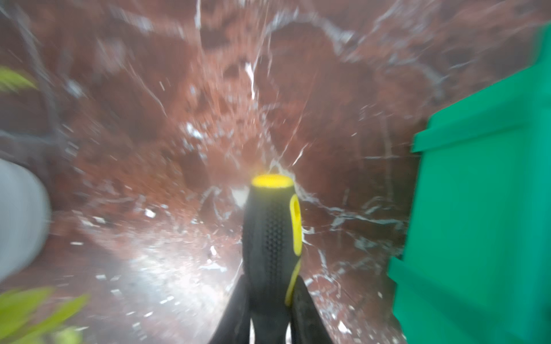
Distance between the spot at pixel (131, 258) and the spot at pixel (429, 205) please
(A) 224 mm
(B) 125 mm
A
How far does the spot at pixel (281, 216) sit from the spot at pixel (232, 113)?
(A) 76 mm
(B) 117 mm
B
How far from the camera would you say the spot at pixel (449, 207) is?
(A) 72 mm
(B) 112 mm
B
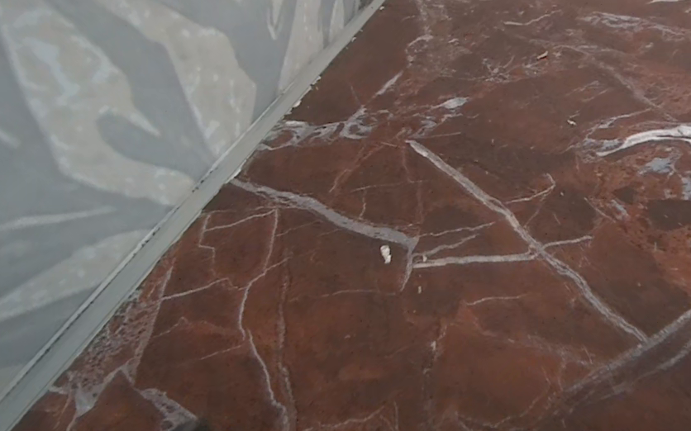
Distance between the spot at pixel (212, 314) and the spot at pixel (450, 167) please
(A) 114 mm
(B) 55 mm
A
How far does the spot at pixel (604, 380) sit from the spot at pixel (2, 122)?
(A) 276 mm
(B) 97 mm
(C) 163 mm
A
How far from the camera would you say the spot at pixel (450, 167) is?
(A) 160 mm
(B) 256 mm
(C) 63 mm
(D) 100 mm
B
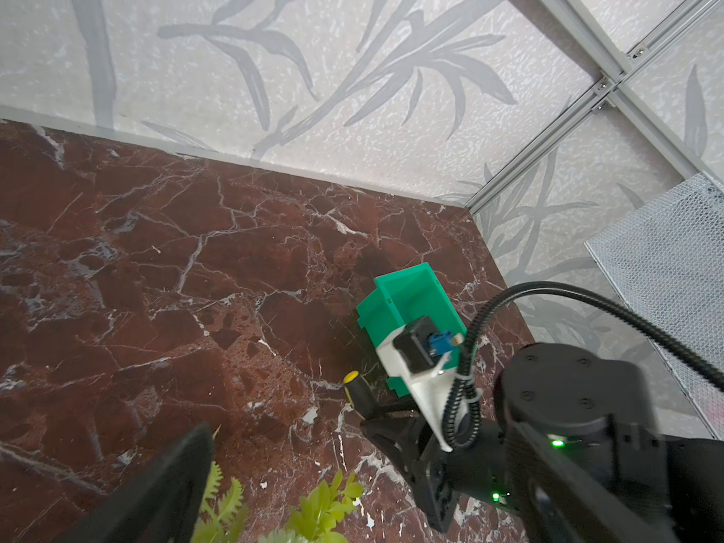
Distance between the spot at pixel (216, 407) and the spot at pixel (177, 351) please
(A) 69 mm
(B) 134 mm
A
How far does the spot at pixel (347, 137) sit from the spot at pixel (24, 181)?
(A) 252 mm
(B) 146 mm
(C) 750 mm
(D) 435 mm
D
How far from the camera would you say the spot at pixel (347, 137) is?
(A) 561 mm
(B) 2299 mm
(C) 1136 mm
A
